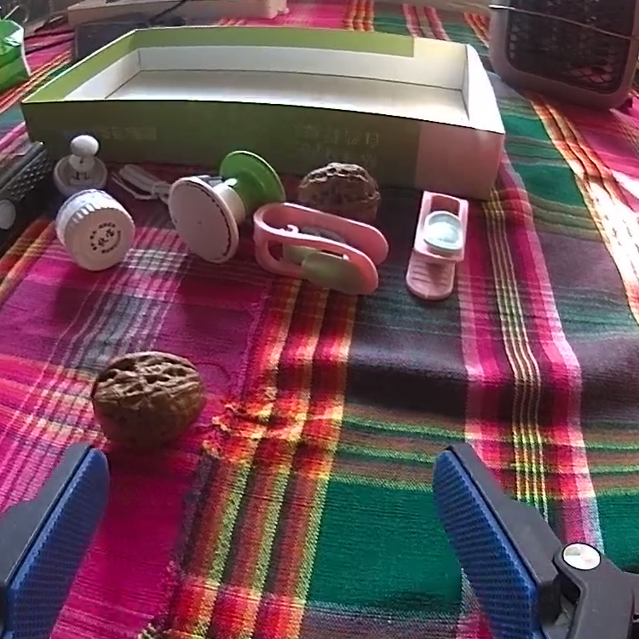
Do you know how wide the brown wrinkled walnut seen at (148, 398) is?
29 millimetres

